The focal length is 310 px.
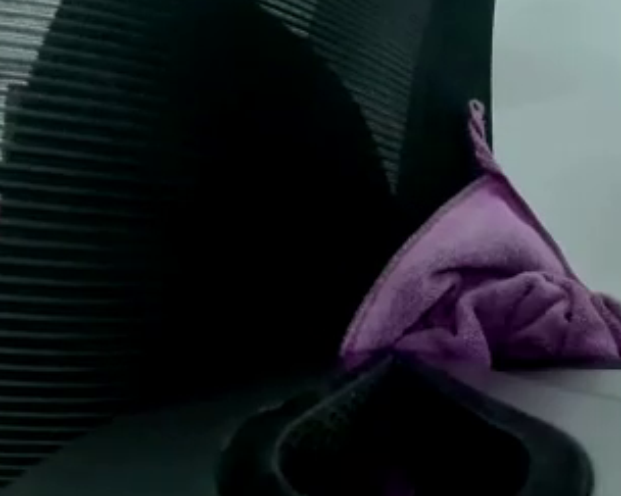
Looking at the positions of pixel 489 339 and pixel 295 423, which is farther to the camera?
pixel 489 339

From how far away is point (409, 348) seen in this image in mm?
116

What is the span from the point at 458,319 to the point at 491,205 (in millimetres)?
55

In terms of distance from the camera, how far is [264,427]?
0.250ft

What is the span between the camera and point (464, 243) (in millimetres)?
116

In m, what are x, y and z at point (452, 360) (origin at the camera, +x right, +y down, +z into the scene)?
(0.052, 0.045, 0.107)

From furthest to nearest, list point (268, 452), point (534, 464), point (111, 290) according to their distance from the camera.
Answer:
point (111, 290)
point (268, 452)
point (534, 464)

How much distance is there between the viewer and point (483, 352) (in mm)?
106

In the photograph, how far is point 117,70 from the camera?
8.7cm

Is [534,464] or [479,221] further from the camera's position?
[479,221]

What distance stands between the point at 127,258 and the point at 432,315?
111mm

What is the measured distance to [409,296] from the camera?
11.7 centimetres

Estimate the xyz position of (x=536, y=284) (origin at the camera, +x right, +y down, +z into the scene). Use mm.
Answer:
(90, 18, 104)

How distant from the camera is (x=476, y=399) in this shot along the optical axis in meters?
0.07

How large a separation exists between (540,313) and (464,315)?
34 millimetres

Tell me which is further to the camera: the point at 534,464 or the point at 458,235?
the point at 458,235

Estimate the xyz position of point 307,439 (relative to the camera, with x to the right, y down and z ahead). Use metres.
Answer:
(-0.003, 0.052, 0.079)

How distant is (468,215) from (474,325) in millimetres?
48

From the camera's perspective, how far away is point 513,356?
10.8cm

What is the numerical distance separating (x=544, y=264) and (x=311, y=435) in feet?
0.38

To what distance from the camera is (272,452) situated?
2.62 inches

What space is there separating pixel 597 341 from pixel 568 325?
0.02 meters

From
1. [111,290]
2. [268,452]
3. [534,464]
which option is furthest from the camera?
[111,290]
